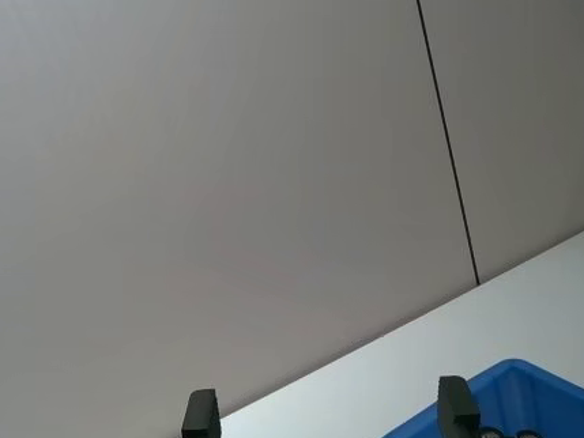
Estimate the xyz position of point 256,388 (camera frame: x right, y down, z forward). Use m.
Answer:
(-0.038, 0.184, 0.581)

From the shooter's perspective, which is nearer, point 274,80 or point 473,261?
point 274,80

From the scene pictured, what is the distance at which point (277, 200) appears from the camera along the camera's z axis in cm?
55.6

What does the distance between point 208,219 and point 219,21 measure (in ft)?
0.623

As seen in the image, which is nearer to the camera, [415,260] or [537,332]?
[537,332]

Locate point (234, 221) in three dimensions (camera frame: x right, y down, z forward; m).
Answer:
(-0.057, 0.002, 0.542)

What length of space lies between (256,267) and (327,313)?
0.103 m

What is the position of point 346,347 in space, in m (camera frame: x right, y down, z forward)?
(0.063, 0.149, 0.619)

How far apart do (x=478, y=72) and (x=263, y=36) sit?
266 mm

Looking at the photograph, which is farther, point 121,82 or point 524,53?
point 524,53

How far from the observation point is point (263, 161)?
544 millimetres

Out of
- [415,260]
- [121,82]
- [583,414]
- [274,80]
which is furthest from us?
[415,260]

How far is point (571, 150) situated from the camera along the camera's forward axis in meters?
0.697

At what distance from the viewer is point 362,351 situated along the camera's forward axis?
0.607 metres

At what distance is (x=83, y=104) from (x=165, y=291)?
190 millimetres

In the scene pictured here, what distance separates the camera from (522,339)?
54.8 cm

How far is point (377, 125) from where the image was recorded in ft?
1.927

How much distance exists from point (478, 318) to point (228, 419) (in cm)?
29.8

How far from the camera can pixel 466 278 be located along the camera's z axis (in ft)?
2.201

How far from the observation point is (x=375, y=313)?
627 mm

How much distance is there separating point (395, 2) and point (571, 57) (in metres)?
0.261

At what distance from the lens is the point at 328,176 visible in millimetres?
574

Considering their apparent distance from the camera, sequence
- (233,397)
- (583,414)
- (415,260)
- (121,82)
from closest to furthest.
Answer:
1. (583,414)
2. (121,82)
3. (233,397)
4. (415,260)
